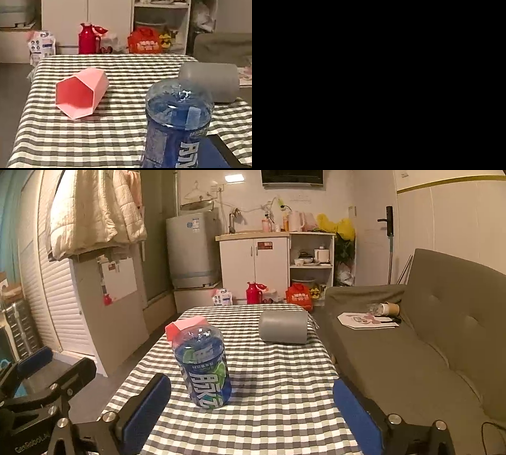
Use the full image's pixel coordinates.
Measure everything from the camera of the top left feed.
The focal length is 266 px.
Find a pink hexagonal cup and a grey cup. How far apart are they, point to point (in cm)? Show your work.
Pink hexagonal cup: at (82, 92), depth ≈ 41.7 cm
Grey cup: at (210, 80), depth ≈ 41.9 cm
Difference across the image ≈ 21.8 cm
Depth difference = 41.9 - 41.7 = 0.2 cm
Distance = √(difference across the image² + depth difference²) = √(21.8² + 0.2²) = 21.8 cm
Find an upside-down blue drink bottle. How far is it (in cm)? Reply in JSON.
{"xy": [175, 134], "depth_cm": 23.5}
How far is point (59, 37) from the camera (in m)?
2.085
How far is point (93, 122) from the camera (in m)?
0.396
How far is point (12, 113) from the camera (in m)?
1.357
